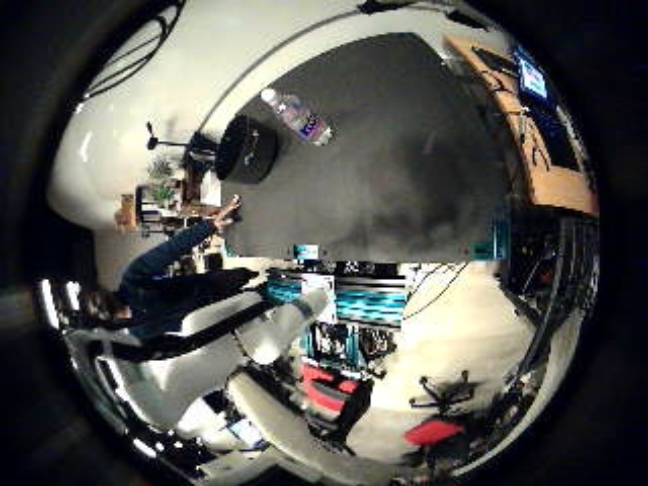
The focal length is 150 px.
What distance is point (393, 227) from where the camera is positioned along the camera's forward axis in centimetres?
35.9

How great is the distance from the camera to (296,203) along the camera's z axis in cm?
50.5

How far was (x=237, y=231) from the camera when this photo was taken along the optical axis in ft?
2.298

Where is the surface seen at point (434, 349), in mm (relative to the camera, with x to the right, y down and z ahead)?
(1101, 1095, 1115)

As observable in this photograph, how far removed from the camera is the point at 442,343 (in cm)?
108.1

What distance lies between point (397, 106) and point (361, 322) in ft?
2.360

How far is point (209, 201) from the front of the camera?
1.102m

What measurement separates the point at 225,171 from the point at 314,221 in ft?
1.617

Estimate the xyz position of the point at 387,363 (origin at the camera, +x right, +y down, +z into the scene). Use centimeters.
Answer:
(71.3, 137.9, 135.2)

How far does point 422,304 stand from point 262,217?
1.450m

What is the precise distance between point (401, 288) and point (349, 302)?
19.9cm

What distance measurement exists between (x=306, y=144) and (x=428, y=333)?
5.742ft

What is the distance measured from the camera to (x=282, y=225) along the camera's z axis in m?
0.540

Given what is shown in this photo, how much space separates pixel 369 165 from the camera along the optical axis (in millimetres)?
377

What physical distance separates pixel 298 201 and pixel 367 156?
252 mm

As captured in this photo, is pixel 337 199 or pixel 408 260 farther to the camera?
pixel 337 199

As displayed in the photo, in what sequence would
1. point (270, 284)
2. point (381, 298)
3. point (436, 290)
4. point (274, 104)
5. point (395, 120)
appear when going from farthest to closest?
point (436, 290) > point (270, 284) > point (381, 298) > point (395, 120) > point (274, 104)

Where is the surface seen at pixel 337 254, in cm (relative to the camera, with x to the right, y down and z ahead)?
(3.9, 4.3, 44.1)

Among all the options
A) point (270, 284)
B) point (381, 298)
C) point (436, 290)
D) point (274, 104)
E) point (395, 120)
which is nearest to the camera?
point (274, 104)

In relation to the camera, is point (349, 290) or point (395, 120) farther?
point (349, 290)

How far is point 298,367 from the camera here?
1937 millimetres

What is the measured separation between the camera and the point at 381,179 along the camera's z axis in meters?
0.366
